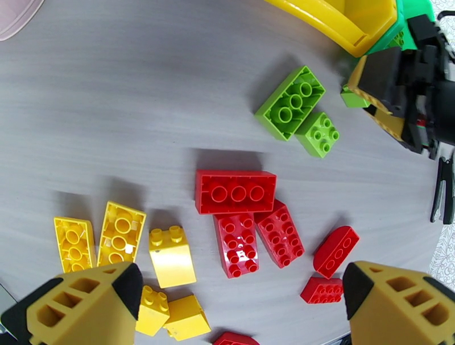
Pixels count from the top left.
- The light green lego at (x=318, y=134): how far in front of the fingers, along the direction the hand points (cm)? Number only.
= 14.4
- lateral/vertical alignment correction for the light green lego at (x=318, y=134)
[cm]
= right by 7.6 and up by 1.5
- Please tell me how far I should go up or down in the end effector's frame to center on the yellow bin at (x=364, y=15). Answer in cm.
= up by 14.8
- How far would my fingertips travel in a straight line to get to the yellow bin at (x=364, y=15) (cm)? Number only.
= 27.5
